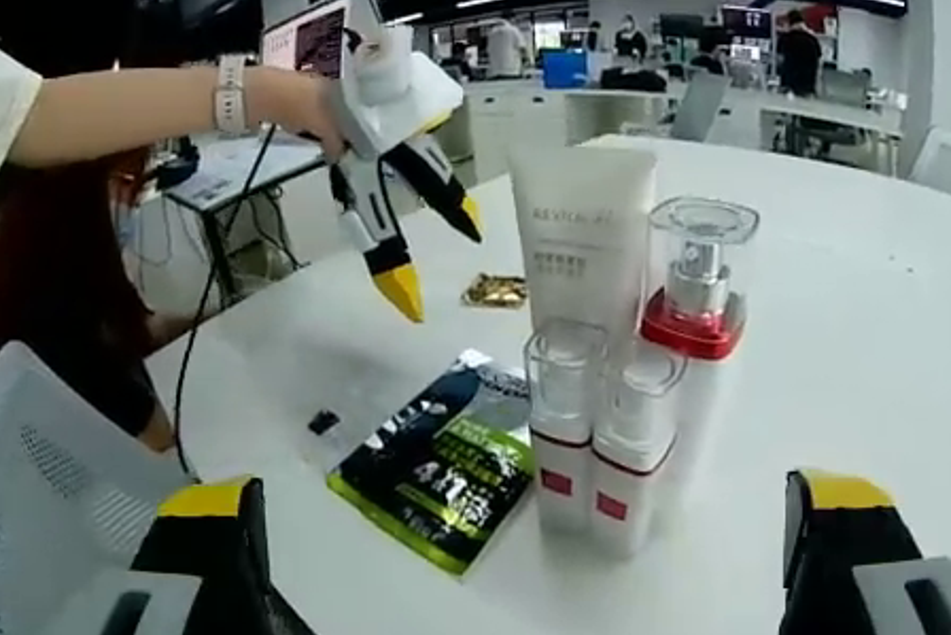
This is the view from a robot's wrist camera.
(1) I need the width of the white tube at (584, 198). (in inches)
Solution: Somewhere near 2.0 inches.
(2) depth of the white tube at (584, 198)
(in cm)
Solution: Somewhere near 16.5 centimetres.
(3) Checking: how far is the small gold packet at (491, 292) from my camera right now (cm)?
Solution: The depth is 45.3 centimetres.
